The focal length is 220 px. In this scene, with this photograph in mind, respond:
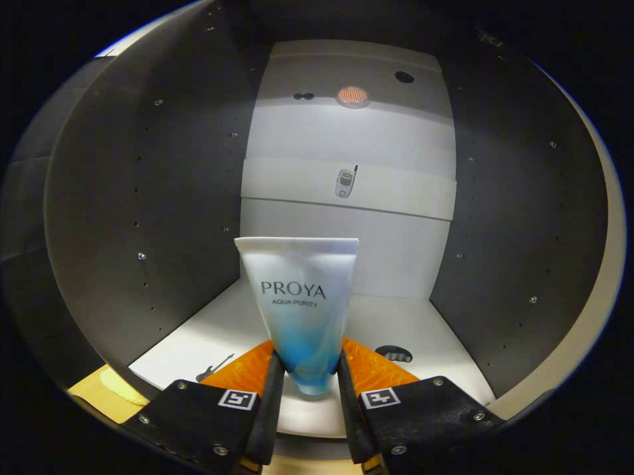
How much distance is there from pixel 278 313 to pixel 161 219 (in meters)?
0.172

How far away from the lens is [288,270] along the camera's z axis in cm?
8.1

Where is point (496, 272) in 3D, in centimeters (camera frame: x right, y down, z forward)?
(20.5, 4.3, 17.9)

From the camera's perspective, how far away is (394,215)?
1.019ft

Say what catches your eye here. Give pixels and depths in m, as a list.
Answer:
- pale back panel (347, 178): 0.308 m
- small dark sticker (393, 353): 0.203 m
- white shelf floor (387, 317): 0.282 m
- open cabinet (149, 218): 0.157 m
- cosmetic tube (301, 310): 0.085 m

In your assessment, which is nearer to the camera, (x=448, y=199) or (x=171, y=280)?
(x=171, y=280)

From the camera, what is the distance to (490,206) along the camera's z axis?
0.671ft

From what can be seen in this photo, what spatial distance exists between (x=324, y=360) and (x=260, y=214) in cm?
28.0

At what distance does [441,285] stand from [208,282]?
0.360m

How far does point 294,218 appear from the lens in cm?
32.8

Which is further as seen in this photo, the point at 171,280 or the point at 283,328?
the point at 171,280

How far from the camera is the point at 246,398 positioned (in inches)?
2.25

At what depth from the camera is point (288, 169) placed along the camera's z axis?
0.315 m

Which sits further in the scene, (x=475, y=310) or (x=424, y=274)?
(x=424, y=274)

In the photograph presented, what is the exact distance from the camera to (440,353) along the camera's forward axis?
193mm

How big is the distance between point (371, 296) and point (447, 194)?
9.12 inches

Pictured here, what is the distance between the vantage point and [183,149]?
0.596 feet

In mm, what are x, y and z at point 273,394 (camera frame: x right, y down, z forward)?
(-19, 79, 70)
